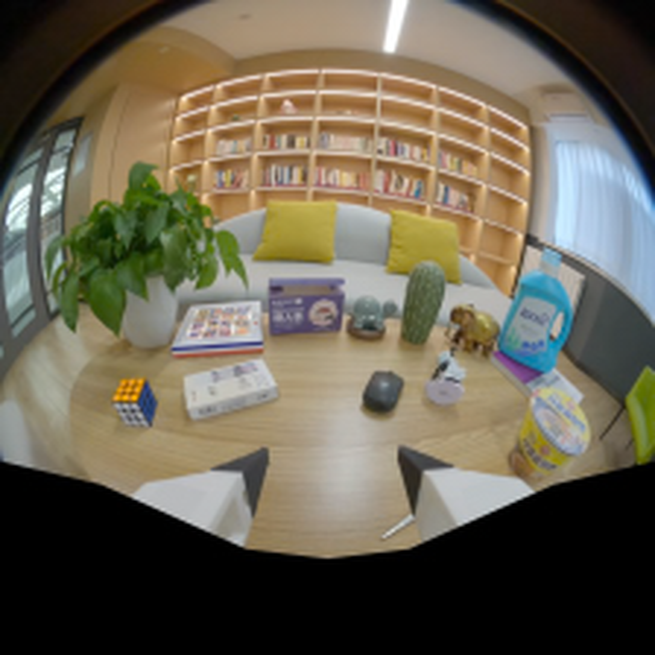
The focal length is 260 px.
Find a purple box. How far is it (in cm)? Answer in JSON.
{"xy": [305, 308], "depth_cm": 53.6}
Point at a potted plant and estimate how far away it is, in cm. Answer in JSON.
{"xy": [138, 255], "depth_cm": 31.9}
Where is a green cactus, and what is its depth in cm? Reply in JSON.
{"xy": [422, 302], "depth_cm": 49.7}
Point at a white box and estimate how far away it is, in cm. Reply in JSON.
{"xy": [229, 387], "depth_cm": 36.1}
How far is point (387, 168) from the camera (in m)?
2.131
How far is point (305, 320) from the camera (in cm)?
55.0
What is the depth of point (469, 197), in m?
2.123
